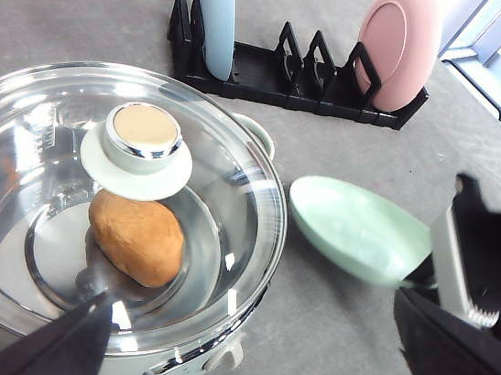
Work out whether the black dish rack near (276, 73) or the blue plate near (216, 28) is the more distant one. black dish rack
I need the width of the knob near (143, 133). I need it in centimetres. 6.2
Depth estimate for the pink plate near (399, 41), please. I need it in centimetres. 61.6
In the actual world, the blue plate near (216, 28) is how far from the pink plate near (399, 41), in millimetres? 291
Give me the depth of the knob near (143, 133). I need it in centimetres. 25.8
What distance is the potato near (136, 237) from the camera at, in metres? 0.322
